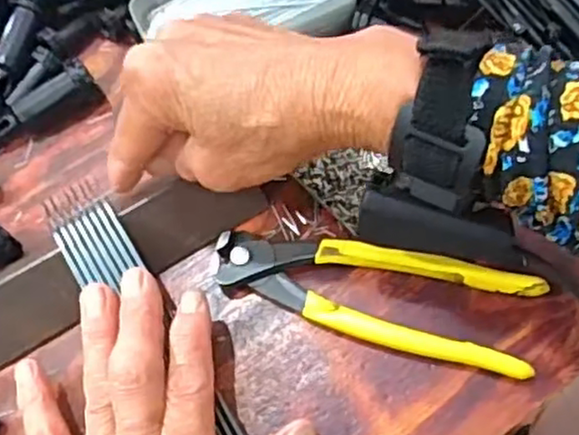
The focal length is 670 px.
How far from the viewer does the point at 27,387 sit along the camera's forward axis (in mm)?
322

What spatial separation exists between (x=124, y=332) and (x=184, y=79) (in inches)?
4.49

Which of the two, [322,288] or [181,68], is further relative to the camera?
[322,288]

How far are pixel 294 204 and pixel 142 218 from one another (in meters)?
0.08

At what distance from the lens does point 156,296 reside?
1.053 ft

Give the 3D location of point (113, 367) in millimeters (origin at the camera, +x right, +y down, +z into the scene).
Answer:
(-75, 66, 299)

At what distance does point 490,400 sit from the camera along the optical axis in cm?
31.0

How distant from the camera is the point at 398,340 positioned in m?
0.32

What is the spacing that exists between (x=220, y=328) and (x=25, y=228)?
119 millimetres

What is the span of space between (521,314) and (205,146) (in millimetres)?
173

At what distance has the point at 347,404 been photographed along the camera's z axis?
32.0cm

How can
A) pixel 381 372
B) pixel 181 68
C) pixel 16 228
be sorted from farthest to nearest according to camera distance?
pixel 16 228 → pixel 381 372 → pixel 181 68

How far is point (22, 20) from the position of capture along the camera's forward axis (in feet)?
1.38

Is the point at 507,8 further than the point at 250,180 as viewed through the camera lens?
Yes

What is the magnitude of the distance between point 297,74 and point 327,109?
0.02m

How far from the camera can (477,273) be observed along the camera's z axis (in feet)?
1.07

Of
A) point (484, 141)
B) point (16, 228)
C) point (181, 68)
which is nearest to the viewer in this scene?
point (484, 141)

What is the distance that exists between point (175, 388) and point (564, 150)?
0.19 m

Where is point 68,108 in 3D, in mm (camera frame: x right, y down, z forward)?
(-121, -59, 407)

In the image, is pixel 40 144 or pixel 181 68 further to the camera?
pixel 40 144

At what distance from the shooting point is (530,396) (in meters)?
0.31

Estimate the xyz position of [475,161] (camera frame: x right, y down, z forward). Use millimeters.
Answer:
(70, -21, 246)

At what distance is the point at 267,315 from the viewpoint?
345 millimetres
